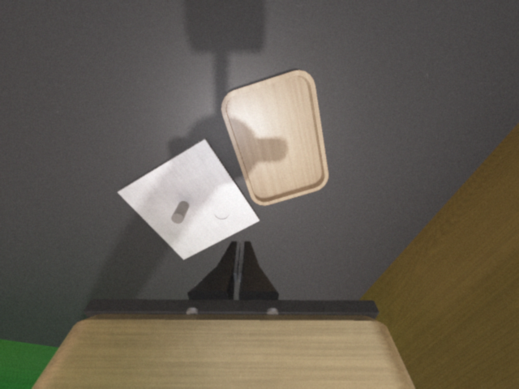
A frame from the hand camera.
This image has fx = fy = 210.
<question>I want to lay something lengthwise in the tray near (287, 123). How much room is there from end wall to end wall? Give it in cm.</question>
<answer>Roughly 14.0 cm</answer>
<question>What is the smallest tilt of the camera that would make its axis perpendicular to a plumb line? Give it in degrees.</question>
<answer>Roughly 64°</answer>
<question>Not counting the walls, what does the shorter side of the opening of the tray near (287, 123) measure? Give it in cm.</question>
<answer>Roughly 9.9 cm</answer>
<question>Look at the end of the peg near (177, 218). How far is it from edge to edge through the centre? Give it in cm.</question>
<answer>Roughly 1.5 cm</answer>
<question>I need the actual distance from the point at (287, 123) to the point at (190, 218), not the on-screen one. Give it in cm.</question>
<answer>Roughly 18.5 cm</answer>
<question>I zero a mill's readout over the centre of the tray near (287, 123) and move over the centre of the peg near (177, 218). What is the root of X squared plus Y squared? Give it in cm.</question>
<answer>Roughly 15.3 cm</answer>
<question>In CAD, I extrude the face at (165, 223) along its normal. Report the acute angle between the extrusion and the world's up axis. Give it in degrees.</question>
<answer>Roughly 0°</answer>
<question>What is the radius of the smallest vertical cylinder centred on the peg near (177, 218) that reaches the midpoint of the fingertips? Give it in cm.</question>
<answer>Roughly 9.7 cm</answer>
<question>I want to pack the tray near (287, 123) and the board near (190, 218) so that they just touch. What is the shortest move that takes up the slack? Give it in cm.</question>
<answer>Roughly 1.0 cm</answer>
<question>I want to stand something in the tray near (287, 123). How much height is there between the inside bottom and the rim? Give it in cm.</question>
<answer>Roughly 1.2 cm</answer>
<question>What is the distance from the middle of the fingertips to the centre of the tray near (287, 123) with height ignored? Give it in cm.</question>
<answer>Roughly 5.6 cm</answer>
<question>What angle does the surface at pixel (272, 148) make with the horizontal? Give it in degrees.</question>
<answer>Roughly 0°</answer>
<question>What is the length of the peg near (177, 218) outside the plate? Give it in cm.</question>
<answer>Roughly 3.4 cm</answer>
